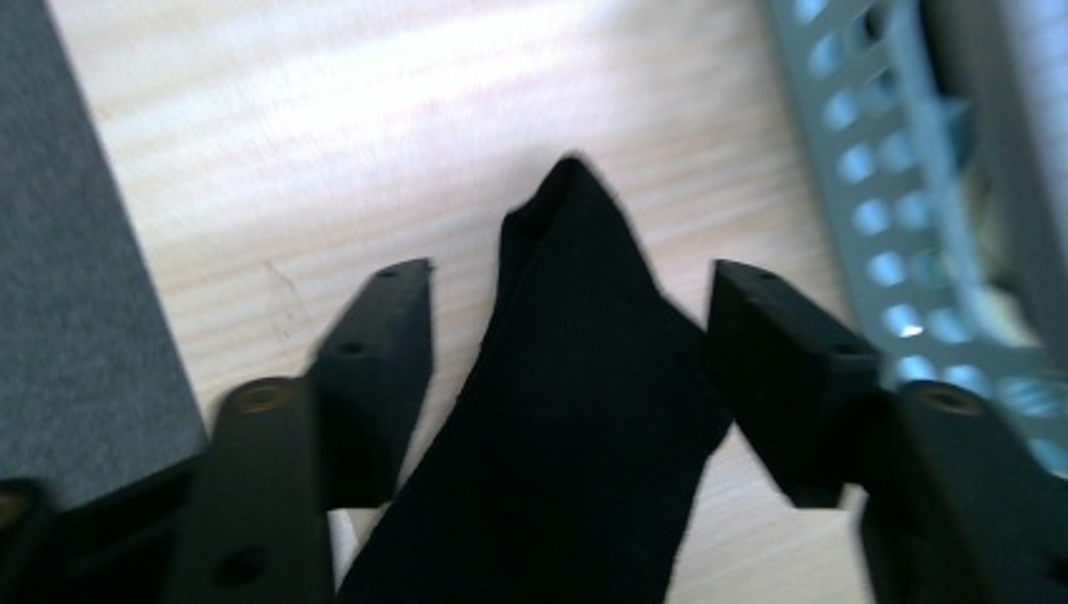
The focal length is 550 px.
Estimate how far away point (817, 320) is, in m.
0.08
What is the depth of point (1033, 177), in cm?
9.0
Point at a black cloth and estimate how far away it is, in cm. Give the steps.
Pixel: (540, 512)
Endpoints: (466, 383), (696, 486)
Size in pixels = √((696 - 466)² + (486 - 383)²) = 252 px
True size ≈ 7.8 cm
Distance from the camera = focal length · true size / size in pixels = 550 · 7.8 / 252 = 17.0 cm
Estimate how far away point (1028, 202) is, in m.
0.09
